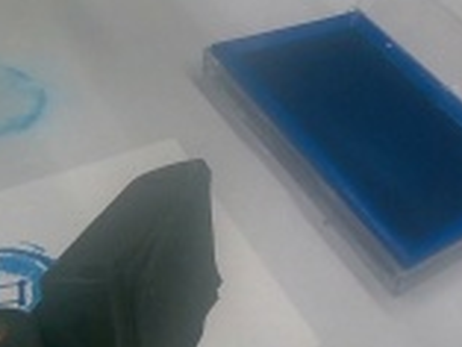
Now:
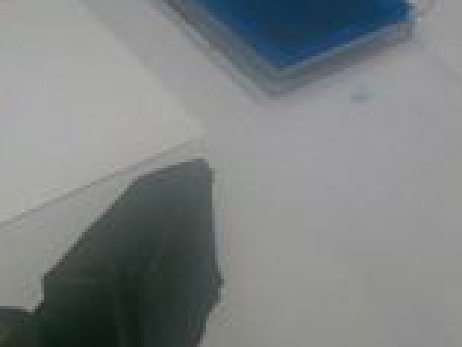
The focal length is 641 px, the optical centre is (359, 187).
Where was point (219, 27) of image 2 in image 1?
[338, 205]
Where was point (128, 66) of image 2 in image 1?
[236, 247]
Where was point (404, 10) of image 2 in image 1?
out of view
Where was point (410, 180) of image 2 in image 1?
out of view
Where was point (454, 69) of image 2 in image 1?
out of view
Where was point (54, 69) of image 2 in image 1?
hidden
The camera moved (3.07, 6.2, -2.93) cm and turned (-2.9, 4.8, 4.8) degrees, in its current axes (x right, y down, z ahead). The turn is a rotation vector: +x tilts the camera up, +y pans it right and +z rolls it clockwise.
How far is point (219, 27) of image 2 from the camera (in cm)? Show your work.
Match in image 1: (338, 205)
Lens distortion: small
Without the rotation = (338, 205) rotated by (2.9, -4.8, -4.8) degrees = (284, 177)
Shift in y = 177 − 27 = 150 px
Pixels from centre = 177 − 187 = -10 px
Depth = (focal length × move down − pixels from centre × move ahead) ÷ shift = (641 × 6.2 − (-10) × (-2.93)) ÷ 150 = (3974.2 − 29.3) ÷ 150 = 3944.9 ÷ 150 = 26.3 cm
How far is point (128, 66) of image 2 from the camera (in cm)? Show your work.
Match in image 1: (236, 247)
Lens distortion: small
Without the rotation = (236, 247) rotated by (2.9, -4.8, -4.8) degrees = (184, 228)
Shift in y = 228 − 66 = 162 px
Pixels from centre = 228 − 187 = 41 px
Depth = (focal length × move down − pixels from centre × move ahead) ÷ shift = (641 × 6.2 − 41 × (-2.93)) ÷ 162 = (3974.2 − (-120.13)) ÷ 162 = 4094.33 ÷ 162 = 25.3 cm
